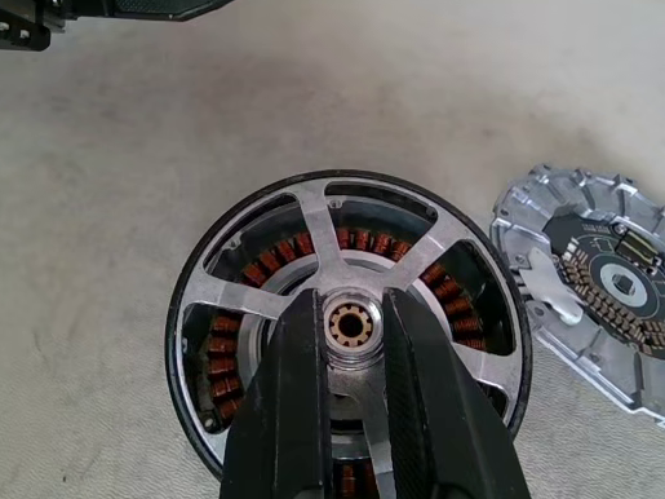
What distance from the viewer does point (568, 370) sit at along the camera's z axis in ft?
0.548

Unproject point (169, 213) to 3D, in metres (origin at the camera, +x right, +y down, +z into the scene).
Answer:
(-0.062, -0.014, 0.190)

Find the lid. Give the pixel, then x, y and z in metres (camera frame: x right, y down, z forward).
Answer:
(617,290), at (0.089, 0.013, 0.166)

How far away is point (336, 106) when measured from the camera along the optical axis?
223mm

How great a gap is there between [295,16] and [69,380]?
0.671 ft

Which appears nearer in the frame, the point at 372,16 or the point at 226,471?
the point at 226,471

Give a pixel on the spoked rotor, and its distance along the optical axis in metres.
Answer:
(346,349), 0.103 metres

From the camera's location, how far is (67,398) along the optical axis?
0.499 feet

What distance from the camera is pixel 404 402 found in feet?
0.252

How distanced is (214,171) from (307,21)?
108 millimetres

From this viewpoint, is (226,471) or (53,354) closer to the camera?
(226,471)

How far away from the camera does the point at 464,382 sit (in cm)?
7.6

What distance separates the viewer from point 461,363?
0.080 metres

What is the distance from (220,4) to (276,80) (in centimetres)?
6.7

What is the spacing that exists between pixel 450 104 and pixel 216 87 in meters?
0.106

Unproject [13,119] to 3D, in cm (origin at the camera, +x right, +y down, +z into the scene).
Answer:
(-14.4, -5.9, 21.6)

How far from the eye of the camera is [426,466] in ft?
0.213

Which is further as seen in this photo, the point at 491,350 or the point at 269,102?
the point at 269,102

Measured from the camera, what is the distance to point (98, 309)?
0.168 m
